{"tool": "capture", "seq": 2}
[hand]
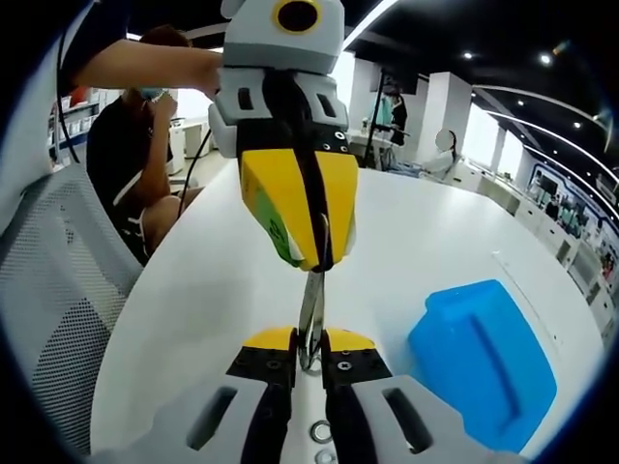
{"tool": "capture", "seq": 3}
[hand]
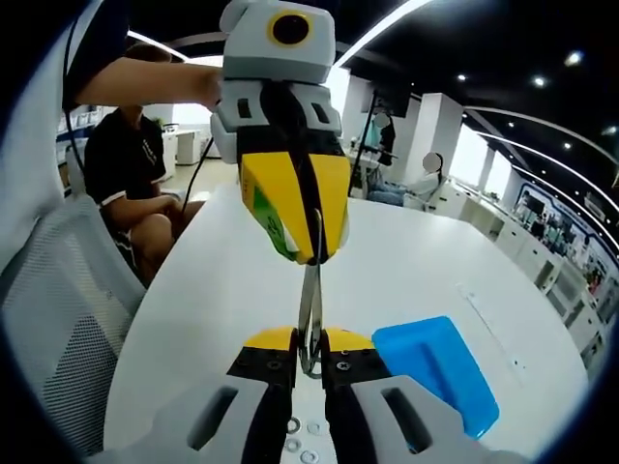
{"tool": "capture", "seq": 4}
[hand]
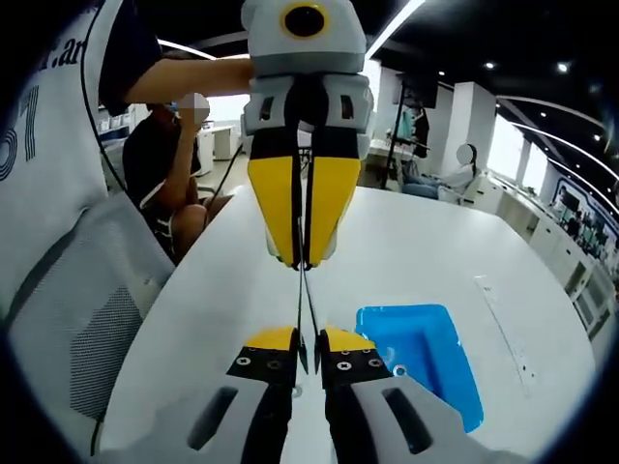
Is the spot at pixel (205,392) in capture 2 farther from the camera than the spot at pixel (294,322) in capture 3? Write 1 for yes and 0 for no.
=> 0
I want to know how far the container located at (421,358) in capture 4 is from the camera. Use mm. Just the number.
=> 194
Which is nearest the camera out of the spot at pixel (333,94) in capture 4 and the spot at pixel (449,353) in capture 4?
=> spot at pixel (333,94) in capture 4
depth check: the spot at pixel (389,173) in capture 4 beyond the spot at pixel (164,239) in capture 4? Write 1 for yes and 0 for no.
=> 1
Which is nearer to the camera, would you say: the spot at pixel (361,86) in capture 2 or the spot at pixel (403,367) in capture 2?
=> spot at pixel (403,367) in capture 2
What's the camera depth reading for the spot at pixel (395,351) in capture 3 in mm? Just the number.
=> 210
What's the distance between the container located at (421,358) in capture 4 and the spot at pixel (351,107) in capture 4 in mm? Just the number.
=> 272
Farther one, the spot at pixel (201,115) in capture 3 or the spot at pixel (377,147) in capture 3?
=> spot at pixel (201,115) in capture 3
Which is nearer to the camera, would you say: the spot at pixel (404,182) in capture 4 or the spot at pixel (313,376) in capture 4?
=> spot at pixel (313,376) in capture 4
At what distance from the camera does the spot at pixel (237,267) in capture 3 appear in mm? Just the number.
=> 299
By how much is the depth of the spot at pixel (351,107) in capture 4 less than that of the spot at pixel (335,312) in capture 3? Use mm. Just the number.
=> 163
